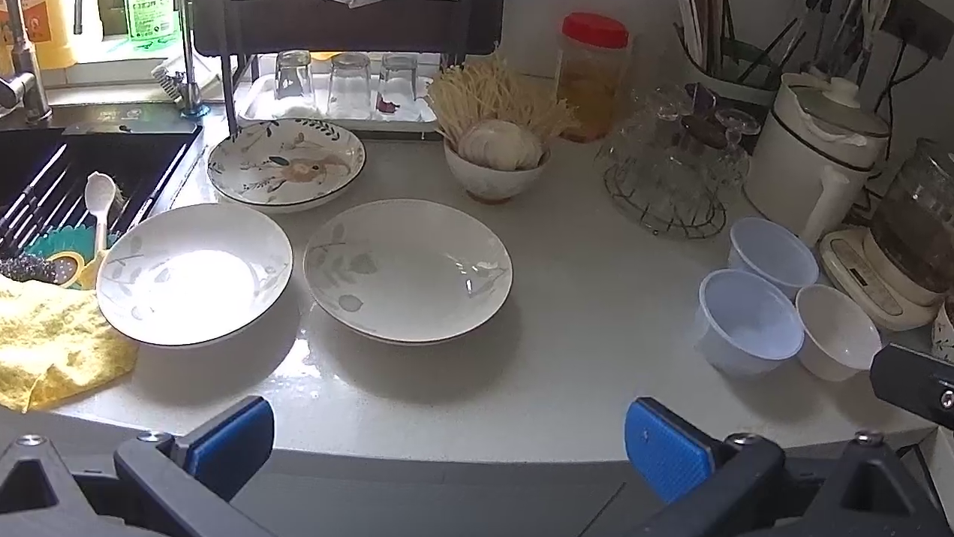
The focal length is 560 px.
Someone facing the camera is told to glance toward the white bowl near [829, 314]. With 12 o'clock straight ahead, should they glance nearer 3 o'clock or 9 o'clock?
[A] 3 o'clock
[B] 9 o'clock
B
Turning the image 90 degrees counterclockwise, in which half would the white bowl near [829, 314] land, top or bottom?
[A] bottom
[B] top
B
